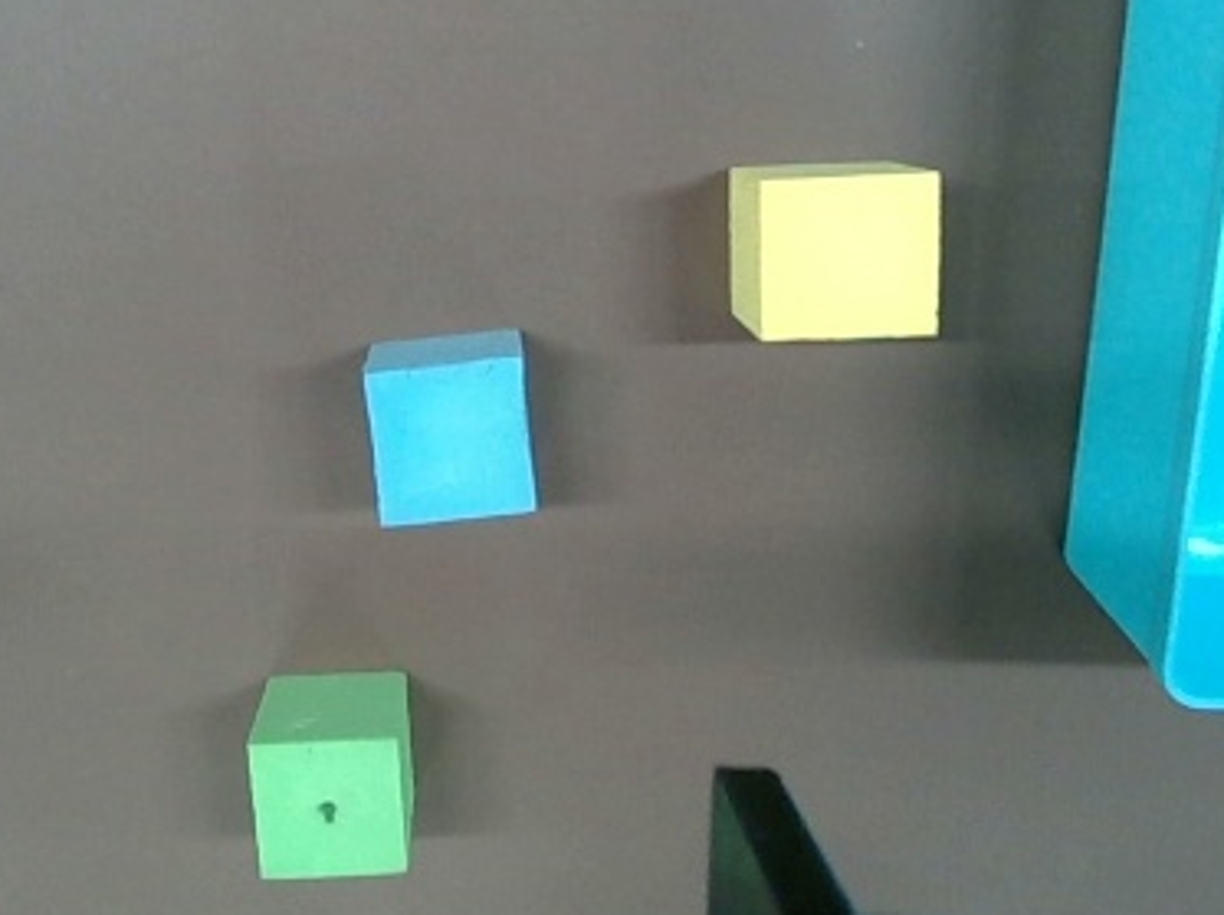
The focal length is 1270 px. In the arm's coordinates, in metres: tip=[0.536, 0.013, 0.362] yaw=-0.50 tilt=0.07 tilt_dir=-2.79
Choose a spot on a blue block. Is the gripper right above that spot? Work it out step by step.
Blue block: at (444, 395)
Going straight down, the gripper lands at: (439, 331)
Offset right in the picture ≈ 0.003 m
Offset up in the picture ≈ -0.016 m
Picture right, in the arm's axes = (cos(yaw), sin(yaw)) = (cos(-0.50), sin(-0.50)) = (0.878, -0.479)
Picture up, in the arm's axes = (-sin(yaw), cos(yaw)) = (0.479, 0.878)
Move = offset right × picture right + offset up × picture up = 0.003 × (0.878, -0.479) + (-0.016) × (0.479, 0.878) = (-0.005, -0.015) m
Goal = tip + move = (0.536, 0.013) + (-0.005, -0.015) = (0.531, -0.002) m
Distance to move = √((-0.005)² + (-0.015)²) = 0.016 m
Lined up (within 0.02 m)? 0.016 < 0.02, so yes
